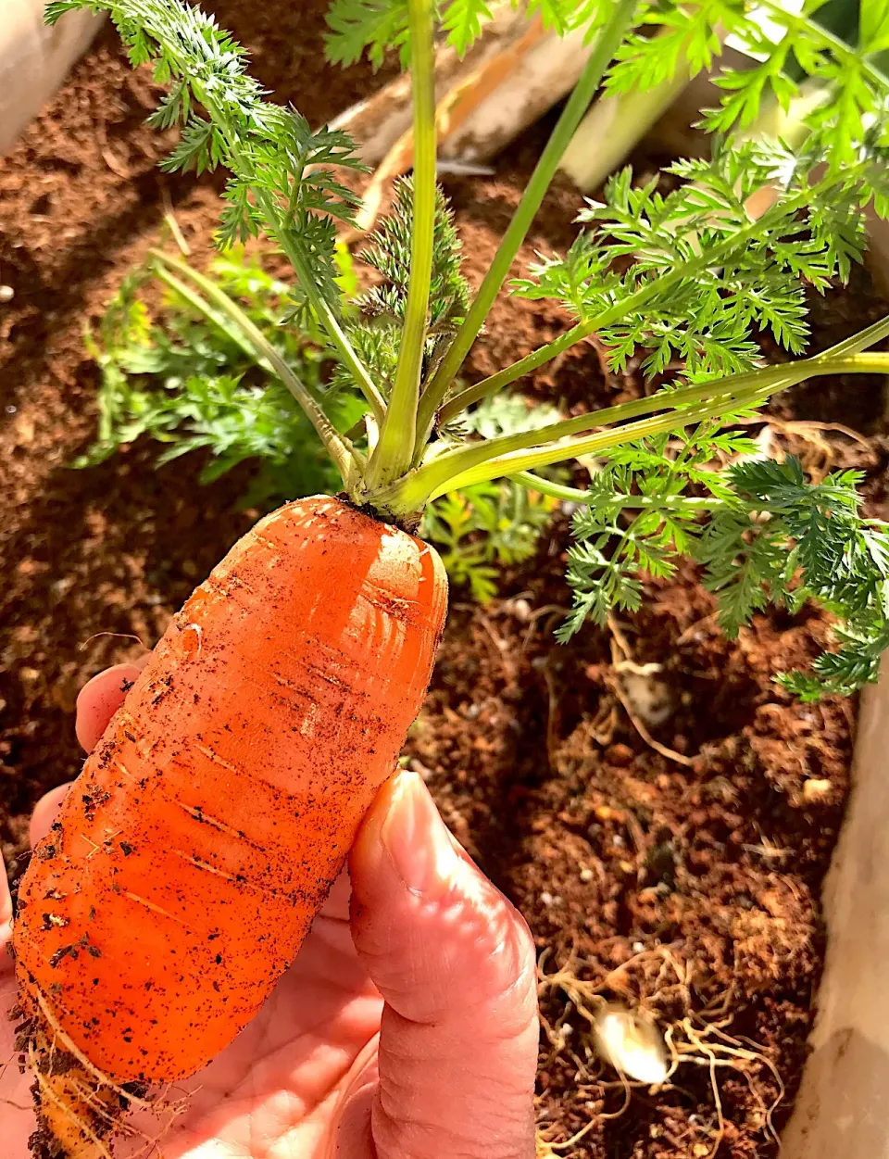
[request] What's the real length of the small white pebble in soil at (631, 1044), longest dimension in cm? Tell me briefly.
[reply] around 2 centimeters
[request] i need the depth for the small white pebble in soil at (631, 1044)
Use cm. Tell me briefly.
[reply] 21 centimeters from the camera.
[request] Tell me the width of the small white pebble in soil at (631, 1044) in the real world. Use cm. Tell me briefly.
[reply] Approximately 1 centimeter.
